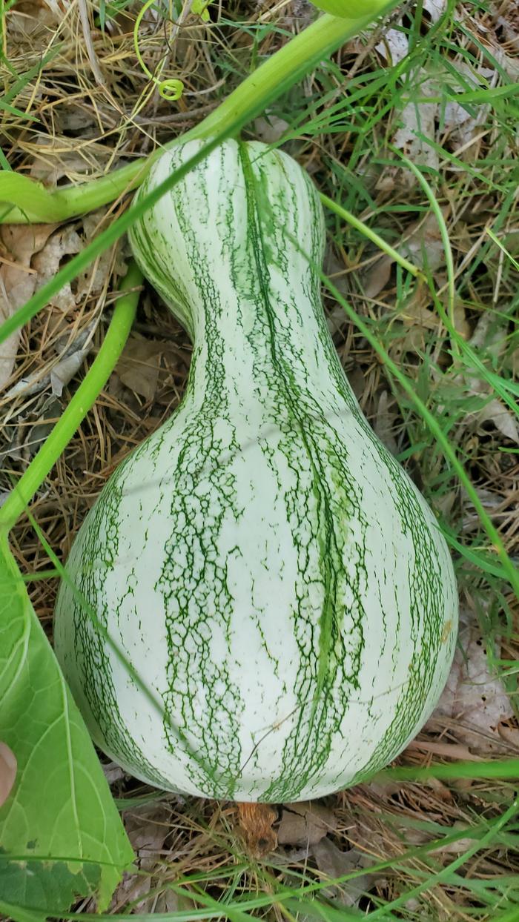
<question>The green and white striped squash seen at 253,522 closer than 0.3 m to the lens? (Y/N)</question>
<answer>N</answer>
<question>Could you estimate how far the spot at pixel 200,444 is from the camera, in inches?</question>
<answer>18.1 in</answer>
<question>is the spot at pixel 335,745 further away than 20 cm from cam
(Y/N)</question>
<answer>Y</answer>
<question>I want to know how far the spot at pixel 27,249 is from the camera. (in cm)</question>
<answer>56.1 cm</answer>
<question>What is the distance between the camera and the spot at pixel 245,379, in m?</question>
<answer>0.472 m</answer>
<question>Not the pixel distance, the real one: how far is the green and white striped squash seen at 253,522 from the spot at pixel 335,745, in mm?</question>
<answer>103 mm</answer>
